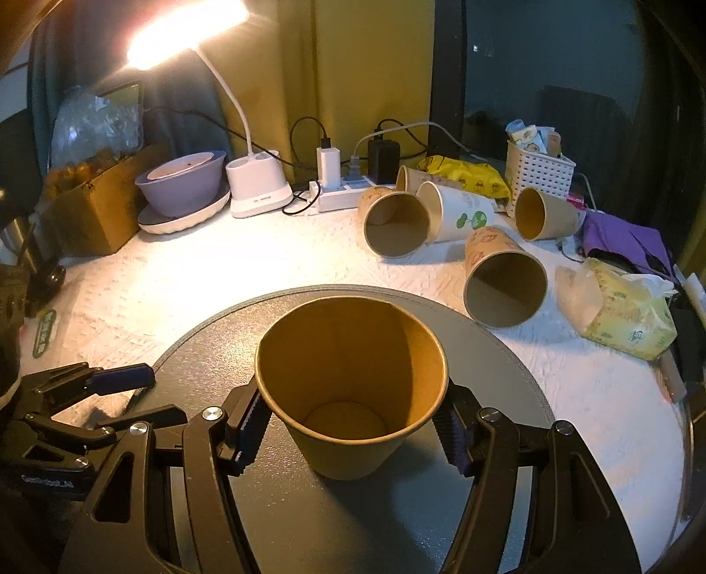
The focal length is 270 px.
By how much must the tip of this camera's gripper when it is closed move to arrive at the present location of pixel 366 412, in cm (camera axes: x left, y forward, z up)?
(-0.8, 1.8, -3.6)

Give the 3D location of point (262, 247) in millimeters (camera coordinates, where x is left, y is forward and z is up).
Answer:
(105, 315, 49)

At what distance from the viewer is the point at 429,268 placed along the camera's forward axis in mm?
277

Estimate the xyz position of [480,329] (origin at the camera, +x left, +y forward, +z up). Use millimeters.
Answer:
(-107, 203, -33)

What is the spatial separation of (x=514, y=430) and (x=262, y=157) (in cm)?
45.9

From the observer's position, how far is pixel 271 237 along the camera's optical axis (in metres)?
0.333

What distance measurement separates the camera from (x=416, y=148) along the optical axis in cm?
40.9

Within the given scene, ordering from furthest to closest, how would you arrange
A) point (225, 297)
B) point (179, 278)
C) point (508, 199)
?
point (508, 199)
point (179, 278)
point (225, 297)

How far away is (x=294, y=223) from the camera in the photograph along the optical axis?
36.2 cm

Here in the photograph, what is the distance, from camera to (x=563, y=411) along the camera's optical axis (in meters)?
0.138

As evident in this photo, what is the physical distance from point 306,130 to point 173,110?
286 mm

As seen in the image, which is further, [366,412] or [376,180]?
[376,180]

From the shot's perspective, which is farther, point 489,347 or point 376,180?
point 376,180

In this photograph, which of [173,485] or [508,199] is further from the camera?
[508,199]

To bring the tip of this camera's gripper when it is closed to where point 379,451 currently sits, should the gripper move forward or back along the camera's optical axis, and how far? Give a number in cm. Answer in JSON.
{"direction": "back", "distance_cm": 4.9}

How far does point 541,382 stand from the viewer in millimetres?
161

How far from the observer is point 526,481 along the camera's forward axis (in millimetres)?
107

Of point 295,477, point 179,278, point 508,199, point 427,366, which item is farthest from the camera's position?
point 508,199

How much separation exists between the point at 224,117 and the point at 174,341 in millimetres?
371

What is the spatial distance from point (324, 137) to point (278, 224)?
0.150 meters

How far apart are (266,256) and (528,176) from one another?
380 millimetres

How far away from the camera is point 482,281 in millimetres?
236

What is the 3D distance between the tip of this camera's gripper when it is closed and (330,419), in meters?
0.043

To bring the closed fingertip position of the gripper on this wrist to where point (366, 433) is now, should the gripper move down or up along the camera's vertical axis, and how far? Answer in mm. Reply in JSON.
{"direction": "down", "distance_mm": 45}

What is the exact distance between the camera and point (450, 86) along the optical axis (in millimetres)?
345

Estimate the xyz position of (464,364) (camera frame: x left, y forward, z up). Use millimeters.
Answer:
(-83, 179, -55)

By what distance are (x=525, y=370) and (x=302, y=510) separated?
0.179 m
